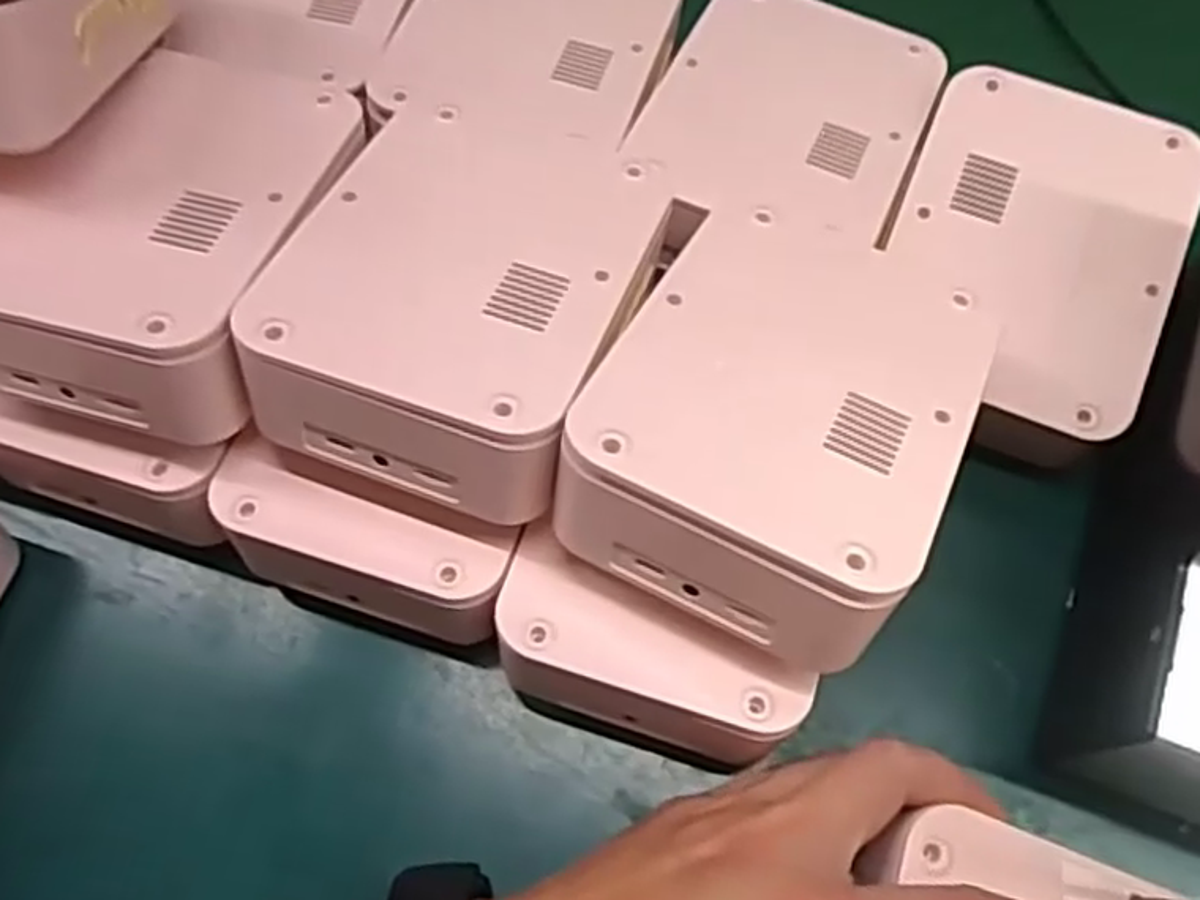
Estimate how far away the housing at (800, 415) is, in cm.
30.7
